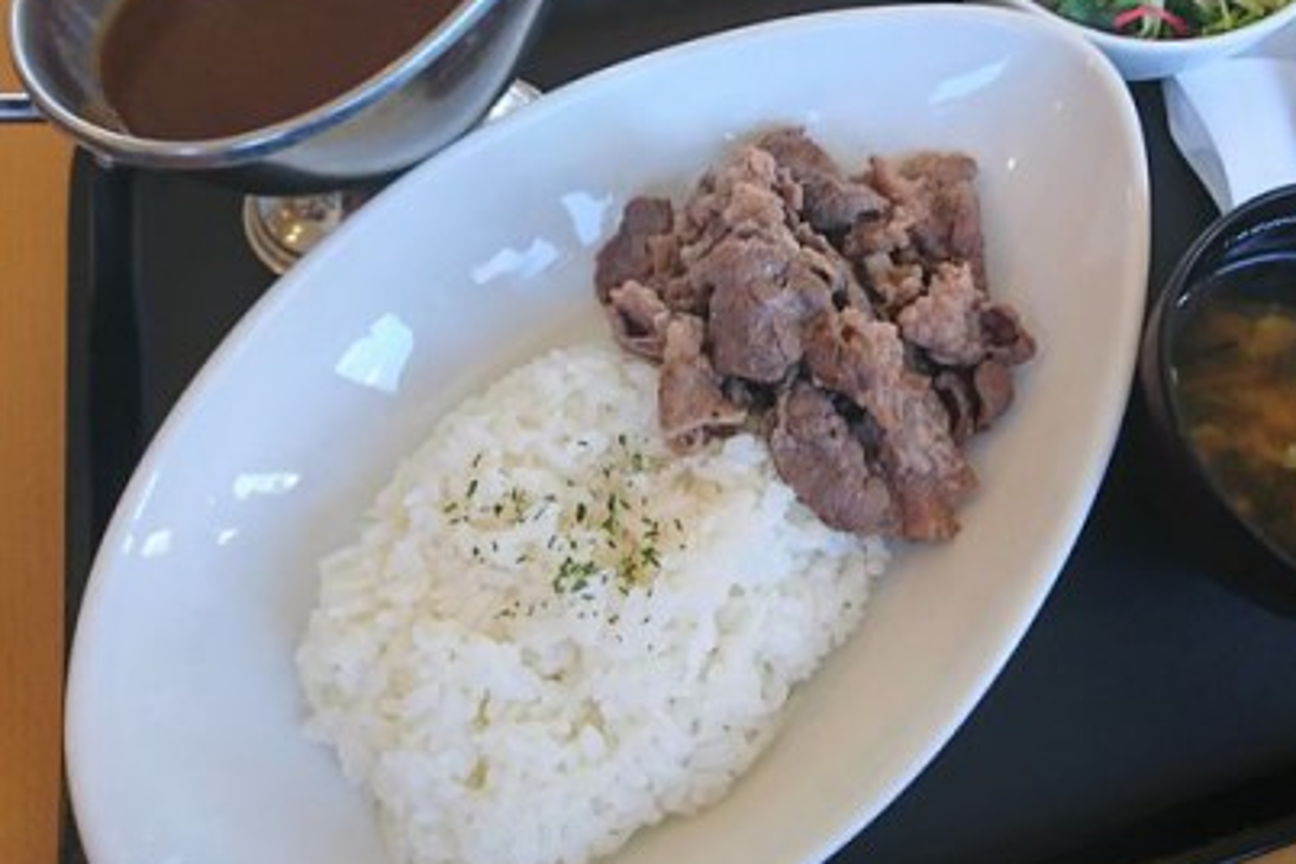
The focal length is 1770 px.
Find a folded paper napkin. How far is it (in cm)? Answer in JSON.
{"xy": [1278, 104], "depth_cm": 50.1}
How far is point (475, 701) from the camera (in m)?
0.41
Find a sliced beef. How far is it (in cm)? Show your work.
Position in the image: (823, 324)
Opposite edges: (639, 198), (975, 433)
Apparent size = sqrt((975 - 639)**2 + (433 - 198)**2) = 410 px
Actual size ~ 10.2 cm
Depth = focal length * actual size / apparent size = 1770 * 10.2 / 410 = 44.0 cm
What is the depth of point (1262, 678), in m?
0.43
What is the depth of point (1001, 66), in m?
0.47
